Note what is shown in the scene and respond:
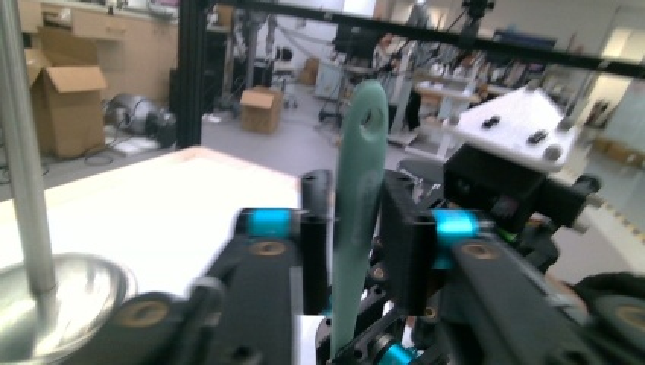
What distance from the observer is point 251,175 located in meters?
0.652

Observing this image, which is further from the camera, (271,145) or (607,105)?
(607,105)

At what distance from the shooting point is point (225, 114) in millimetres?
3413

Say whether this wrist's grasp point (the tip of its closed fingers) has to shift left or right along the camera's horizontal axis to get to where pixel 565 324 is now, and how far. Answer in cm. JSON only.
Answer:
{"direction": "right", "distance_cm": 2.9}

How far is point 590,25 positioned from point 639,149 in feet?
5.374

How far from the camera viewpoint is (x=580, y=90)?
436.2 cm

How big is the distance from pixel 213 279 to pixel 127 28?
3.103 meters

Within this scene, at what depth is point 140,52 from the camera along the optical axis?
2.685 meters

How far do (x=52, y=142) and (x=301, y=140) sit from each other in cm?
181.1

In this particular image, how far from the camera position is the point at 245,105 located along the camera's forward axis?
2979 millimetres

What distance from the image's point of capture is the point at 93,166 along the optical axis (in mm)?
1927

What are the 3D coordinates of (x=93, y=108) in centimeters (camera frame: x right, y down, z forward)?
(-137.6, -44.2, 196.7)

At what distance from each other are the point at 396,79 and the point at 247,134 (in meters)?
1.783

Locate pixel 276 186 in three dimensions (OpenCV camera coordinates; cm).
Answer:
(-8.9, 0.8, 63.0)

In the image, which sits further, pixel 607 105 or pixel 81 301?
pixel 607 105

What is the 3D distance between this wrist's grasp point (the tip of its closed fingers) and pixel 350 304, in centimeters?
4.0

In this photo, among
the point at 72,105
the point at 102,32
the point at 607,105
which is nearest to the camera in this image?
the point at 72,105

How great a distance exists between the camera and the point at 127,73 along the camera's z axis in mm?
2595

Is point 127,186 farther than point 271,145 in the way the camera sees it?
No

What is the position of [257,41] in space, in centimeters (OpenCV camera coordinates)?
(-69.9, -151.5, 355.0)

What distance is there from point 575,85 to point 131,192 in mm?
5517

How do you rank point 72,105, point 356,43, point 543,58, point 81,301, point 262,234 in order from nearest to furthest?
point 262,234
point 81,301
point 543,58
point 72,105
point 356,43

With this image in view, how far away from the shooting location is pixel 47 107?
1.762m

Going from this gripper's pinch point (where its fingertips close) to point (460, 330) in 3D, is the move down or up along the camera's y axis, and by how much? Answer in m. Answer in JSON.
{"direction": "down", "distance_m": 0.025}

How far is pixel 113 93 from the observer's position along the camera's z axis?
2506 millimetres

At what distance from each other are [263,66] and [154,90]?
3.972 feet

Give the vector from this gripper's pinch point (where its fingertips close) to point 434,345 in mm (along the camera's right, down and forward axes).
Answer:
(36, 59, 20)
